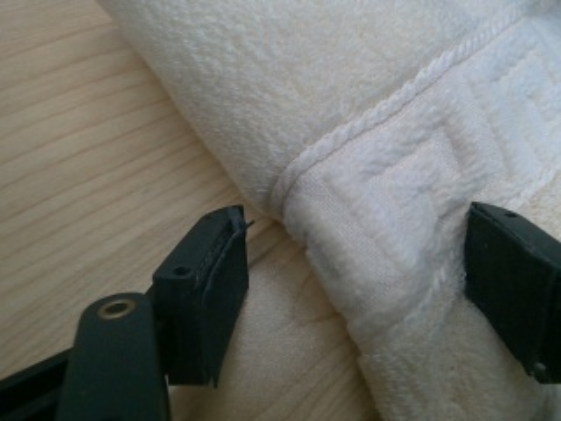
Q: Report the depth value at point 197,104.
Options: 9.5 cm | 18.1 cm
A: 9.5 cm
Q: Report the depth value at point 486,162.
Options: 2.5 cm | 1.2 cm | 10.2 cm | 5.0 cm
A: 10.2 cm
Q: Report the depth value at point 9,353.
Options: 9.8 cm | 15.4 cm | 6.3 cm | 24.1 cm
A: 9.8 cm
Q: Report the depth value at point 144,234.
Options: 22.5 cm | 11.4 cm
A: 11.4 cm
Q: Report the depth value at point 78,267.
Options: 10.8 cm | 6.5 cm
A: 10.8 cm
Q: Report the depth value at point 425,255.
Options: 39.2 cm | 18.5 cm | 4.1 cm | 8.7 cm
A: 8.7 cm
